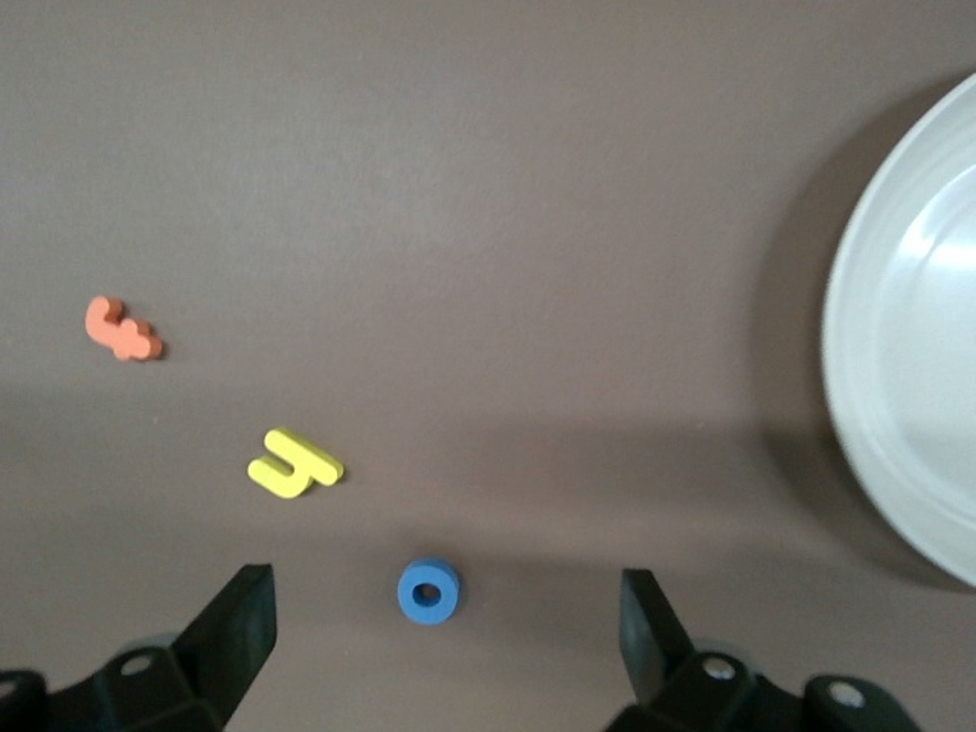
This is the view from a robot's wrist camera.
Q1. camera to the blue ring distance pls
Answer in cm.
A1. 23.8 cm

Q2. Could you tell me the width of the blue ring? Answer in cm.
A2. 2.5 cm

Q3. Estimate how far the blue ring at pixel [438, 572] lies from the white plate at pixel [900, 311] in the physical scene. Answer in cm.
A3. 20.1 cm

